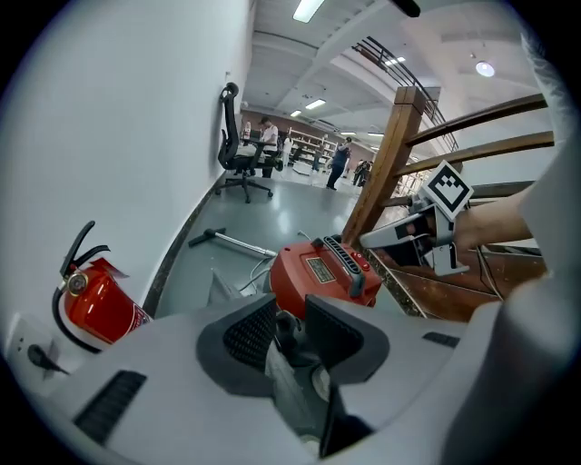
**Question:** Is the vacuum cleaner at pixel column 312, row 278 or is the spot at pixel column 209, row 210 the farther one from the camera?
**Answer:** the spot at pixel column 209, row 210

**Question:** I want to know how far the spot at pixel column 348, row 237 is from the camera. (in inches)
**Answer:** 42.8 in

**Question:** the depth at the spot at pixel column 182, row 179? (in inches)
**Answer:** 25.7 in

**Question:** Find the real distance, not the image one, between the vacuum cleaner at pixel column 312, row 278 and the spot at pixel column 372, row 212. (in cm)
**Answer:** 88.6 cm

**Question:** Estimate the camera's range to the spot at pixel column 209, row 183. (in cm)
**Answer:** 125.5 cm

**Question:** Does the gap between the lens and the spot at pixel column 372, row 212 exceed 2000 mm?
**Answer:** no

